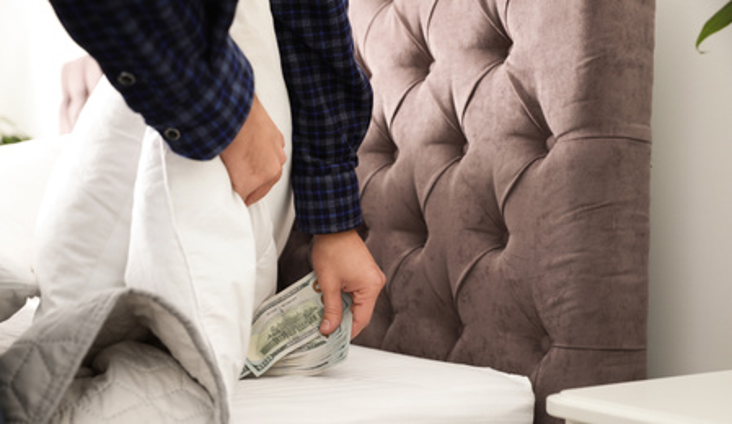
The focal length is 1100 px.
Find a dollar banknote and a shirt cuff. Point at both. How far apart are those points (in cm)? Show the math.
Dollar banknote: at (295, 333), depth ≈ 128.5 cm
Shirt cuff: at (326, 203), depth ≈ 129.0 cm
Offset across the image ≈ 15.7 cm
Depth offset = 129.0 - 128.5 = 0.5 cm
Total distance = √(offset across the image² + depth offset²) = √(15.7² + 0.5²) = 15.7 cm
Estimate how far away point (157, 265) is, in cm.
104.2
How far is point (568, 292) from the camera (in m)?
1.30
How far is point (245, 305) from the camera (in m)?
1.08
